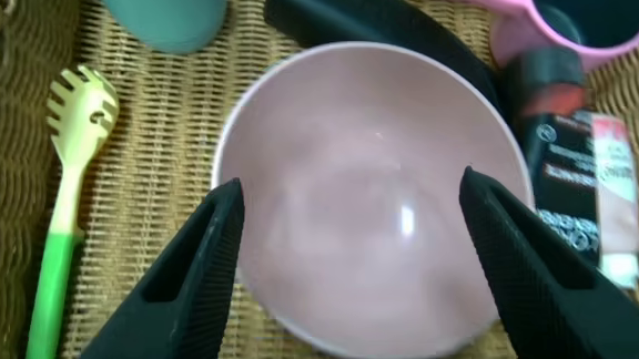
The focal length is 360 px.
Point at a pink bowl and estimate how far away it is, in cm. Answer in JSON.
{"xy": [362, 199], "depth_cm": 23.9}
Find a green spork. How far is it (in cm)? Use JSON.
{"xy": [64, 211], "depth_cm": 20.2}
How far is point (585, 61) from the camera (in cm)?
23.1
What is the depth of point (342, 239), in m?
0.23
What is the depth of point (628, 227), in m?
0.22
